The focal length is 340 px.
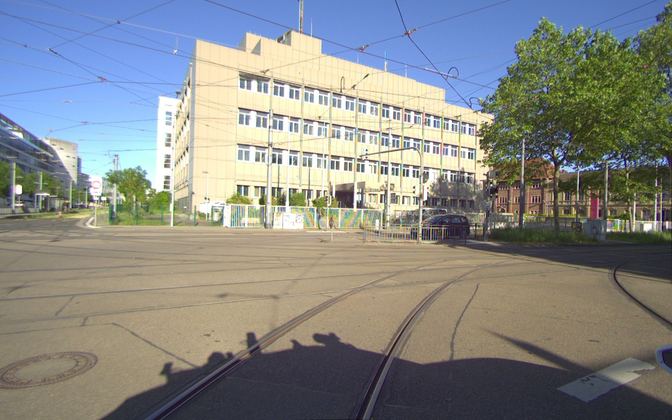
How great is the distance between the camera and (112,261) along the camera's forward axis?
29.5 ft

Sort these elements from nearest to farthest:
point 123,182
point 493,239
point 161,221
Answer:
point 493,239
point 161,221
point 123,182

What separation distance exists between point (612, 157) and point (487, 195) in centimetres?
2033

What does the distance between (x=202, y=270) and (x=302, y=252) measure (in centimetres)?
451

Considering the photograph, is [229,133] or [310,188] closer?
[229,133]

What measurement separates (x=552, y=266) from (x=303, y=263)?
789 centimetres

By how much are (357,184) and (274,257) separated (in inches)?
1379

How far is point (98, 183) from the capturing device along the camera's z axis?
25.7 metres

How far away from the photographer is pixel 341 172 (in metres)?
53.9

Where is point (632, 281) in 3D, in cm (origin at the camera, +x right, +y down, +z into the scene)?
(747, 167, 875)

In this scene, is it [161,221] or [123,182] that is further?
[123,182]

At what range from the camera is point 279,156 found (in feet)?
188

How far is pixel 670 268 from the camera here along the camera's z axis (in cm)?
1144

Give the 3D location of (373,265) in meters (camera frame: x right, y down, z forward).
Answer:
(1.00, 1.45, 9.78)

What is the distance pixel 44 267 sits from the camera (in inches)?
313

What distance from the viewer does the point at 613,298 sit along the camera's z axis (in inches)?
261

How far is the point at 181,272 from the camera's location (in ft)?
25.7

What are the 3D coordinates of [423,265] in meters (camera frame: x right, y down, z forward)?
(2.57, 1.52, 10.41)

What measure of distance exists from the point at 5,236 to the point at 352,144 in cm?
4517

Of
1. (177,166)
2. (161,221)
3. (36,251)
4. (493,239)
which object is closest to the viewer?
(36,251)

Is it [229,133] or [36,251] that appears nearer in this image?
[36,251]

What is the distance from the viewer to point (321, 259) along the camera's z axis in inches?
418

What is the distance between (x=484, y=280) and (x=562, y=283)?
1817 millimetres
